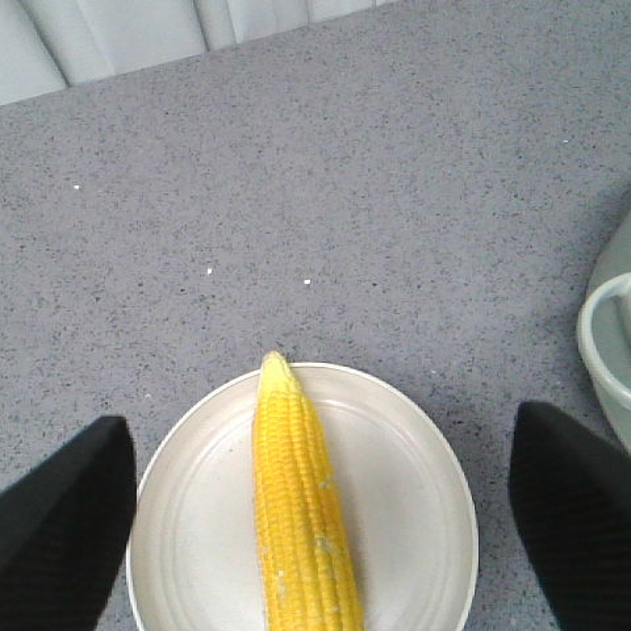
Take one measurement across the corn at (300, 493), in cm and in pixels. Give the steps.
True size ~ 4.5 cm
Edge pixels: (256, 498), (336, 489)
Size in pixels = sqrt((336 - 256)**2 + (498 - 489)**2) = 81 px
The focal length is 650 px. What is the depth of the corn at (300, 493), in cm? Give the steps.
Distance = focal length * true size / size in pixels = 650 * 4.5 / 81 = 36.1 cm
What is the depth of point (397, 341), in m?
0.44
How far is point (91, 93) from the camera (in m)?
0.58
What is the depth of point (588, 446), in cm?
10.0
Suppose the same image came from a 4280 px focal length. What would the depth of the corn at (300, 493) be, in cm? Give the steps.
Distance = focal length * true size / size in pixels = 4280 * 4.5 / 81 = 237.8 cm
